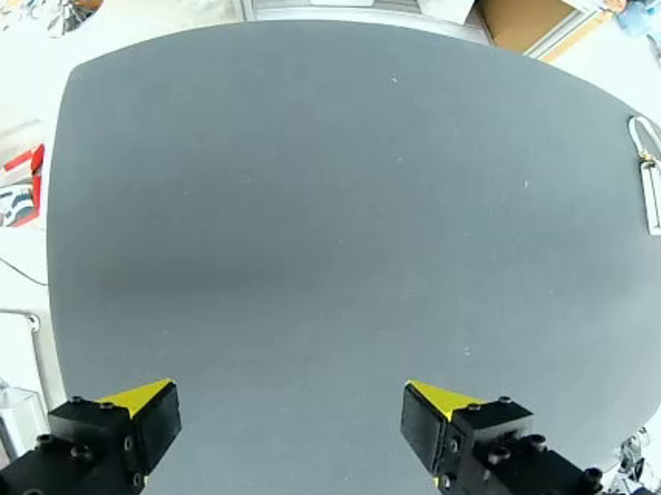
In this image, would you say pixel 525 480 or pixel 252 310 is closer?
pixel 525 480

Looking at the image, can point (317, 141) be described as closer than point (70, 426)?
No

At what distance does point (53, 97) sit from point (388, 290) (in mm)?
1654

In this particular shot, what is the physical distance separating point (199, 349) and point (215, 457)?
0.133 meters

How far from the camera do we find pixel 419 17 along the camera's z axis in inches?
40.93

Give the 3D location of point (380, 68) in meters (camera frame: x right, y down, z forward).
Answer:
(0.064, -0.209, 0.339)

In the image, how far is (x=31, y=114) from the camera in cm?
96.3

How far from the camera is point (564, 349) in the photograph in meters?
0.353

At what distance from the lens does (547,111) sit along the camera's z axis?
36.8 centimetres

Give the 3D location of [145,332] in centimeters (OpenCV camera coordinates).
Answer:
(-19.1, 8.7, 29.4)

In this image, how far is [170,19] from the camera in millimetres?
1037

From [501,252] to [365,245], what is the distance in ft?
0.543

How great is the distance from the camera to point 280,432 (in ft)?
1.003

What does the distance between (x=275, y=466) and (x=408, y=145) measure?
1.259 ft

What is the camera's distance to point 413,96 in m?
0.341

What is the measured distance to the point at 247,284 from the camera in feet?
1.015

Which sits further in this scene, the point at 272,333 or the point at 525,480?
the point at 272,333
